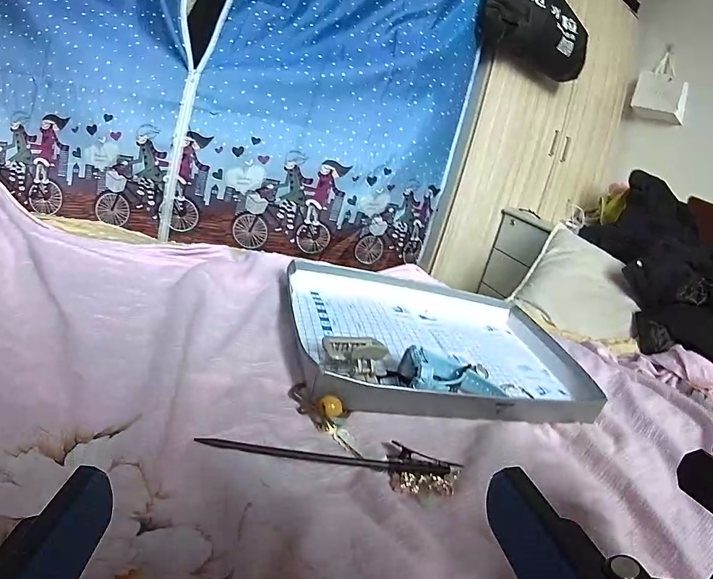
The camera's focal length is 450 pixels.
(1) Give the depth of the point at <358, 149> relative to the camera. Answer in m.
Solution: Approximately 1.153 m.
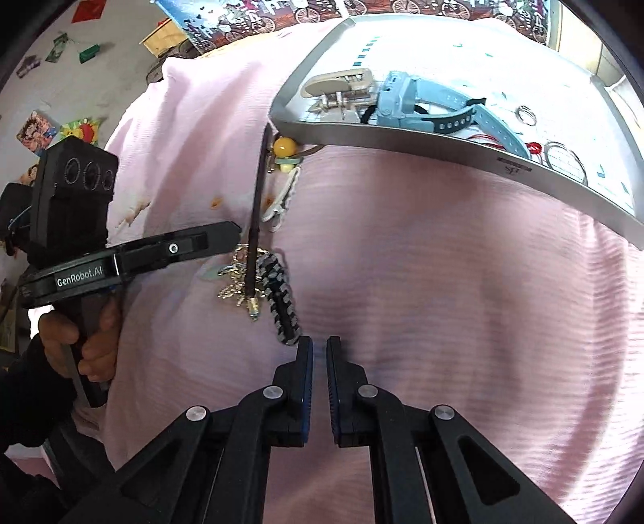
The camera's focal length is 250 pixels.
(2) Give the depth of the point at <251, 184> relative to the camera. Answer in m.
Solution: Approximately 0.184 m.
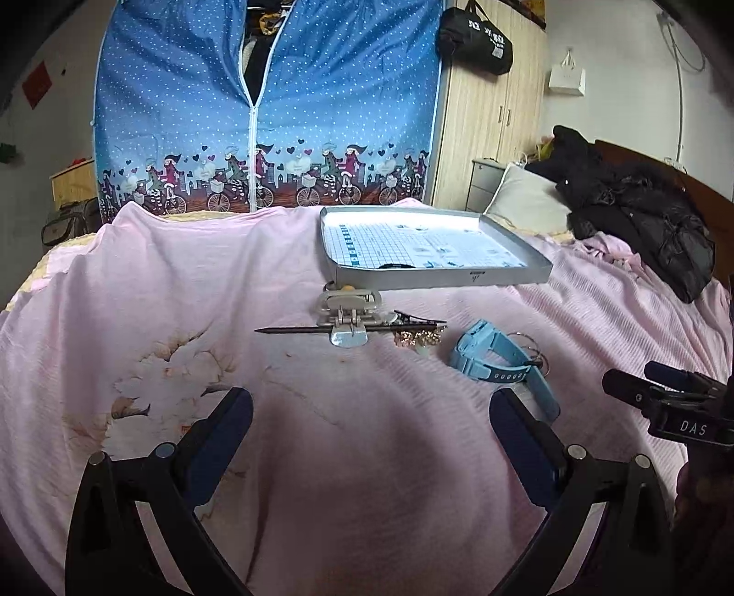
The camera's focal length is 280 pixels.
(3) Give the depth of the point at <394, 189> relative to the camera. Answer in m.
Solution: Approximately 1.169 m.
